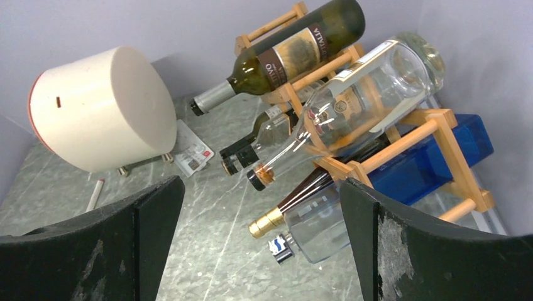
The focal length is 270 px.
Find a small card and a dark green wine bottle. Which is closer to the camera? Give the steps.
Small card: at (193, 152), depth ~ 65.7 cm
Dark green wine bottle: at (291, 51), depth ~ 38.9 cm
Compare the depths: 38.9 < 65.7
Answer: dark green wine bottle
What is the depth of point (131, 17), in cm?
59.3
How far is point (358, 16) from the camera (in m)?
0.40
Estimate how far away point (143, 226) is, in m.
0.10
